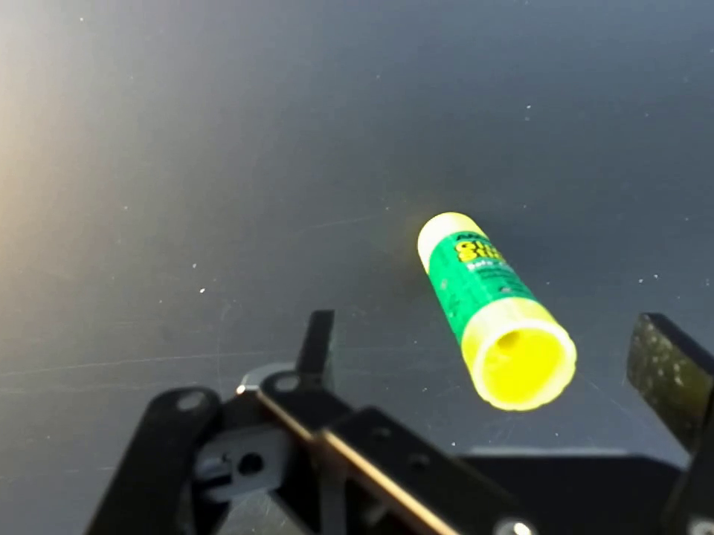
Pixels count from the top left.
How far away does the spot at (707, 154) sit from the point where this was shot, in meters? 0.248 meters
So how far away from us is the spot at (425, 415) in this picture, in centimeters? 29.7 centimeters
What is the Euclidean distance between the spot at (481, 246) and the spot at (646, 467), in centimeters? 13.5 centimeters
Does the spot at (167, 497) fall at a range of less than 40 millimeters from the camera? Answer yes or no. no
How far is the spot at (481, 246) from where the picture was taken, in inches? 8.6 inches
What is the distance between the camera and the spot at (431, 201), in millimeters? 256 millimeters
